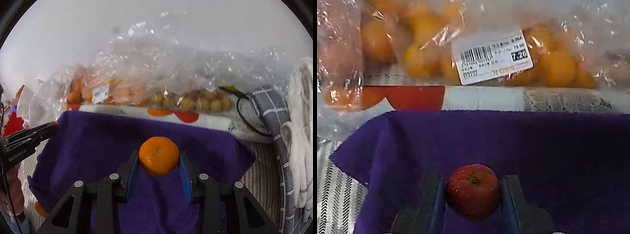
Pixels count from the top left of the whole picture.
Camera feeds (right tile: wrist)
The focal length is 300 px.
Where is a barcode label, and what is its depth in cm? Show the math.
Pixel: (493, 60)
Opposite edges: (454, 63), (527, 45)
Apparent size = √((527 − 454)² + (63 − 45)²) = 75 px
True size ≈ 5.8 cm
Distance = focal length × true size / apparent size = 300 × 5.8 / 75 = 23.2 cm
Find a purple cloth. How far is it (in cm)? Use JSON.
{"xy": [598, 159], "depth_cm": 19.5}
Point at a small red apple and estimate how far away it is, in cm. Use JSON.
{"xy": [473, 191], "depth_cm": 11.4}
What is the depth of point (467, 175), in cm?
11.8
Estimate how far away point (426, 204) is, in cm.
9.8
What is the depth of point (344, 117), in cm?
18.3
